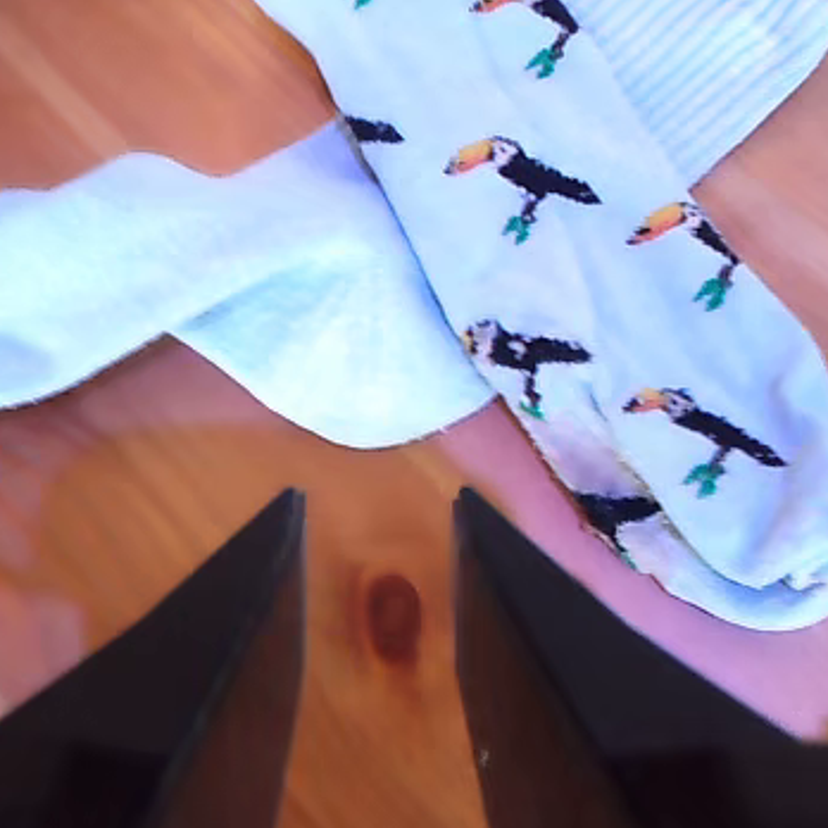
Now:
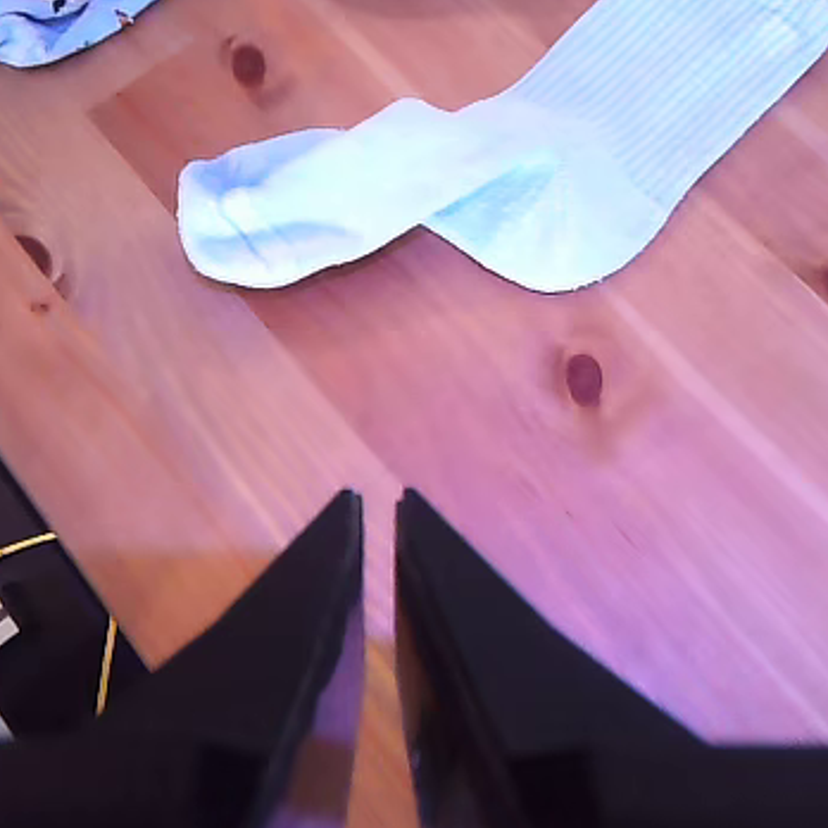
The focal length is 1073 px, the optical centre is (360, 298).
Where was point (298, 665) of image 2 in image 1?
on the gripper
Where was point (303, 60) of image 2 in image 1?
out of view
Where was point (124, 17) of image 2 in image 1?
out of view
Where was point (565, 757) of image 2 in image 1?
on the gripper
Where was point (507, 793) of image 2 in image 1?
on the gripper
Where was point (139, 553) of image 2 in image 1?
out of view
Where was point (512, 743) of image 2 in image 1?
on the gripper
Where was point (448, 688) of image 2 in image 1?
on the gripper
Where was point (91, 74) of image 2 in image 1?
out of view
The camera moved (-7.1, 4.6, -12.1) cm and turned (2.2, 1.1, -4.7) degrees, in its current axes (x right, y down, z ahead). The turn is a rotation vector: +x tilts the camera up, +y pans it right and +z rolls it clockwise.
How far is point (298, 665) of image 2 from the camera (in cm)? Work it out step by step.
Same point in image 1: it moves with the camera, so can't triangulate
Estimated depth ~ 8.8 cm
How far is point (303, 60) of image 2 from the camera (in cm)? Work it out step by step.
Same point in image 1: out of view, so can't triangulate
Estimated depth ~ 37.4 cm
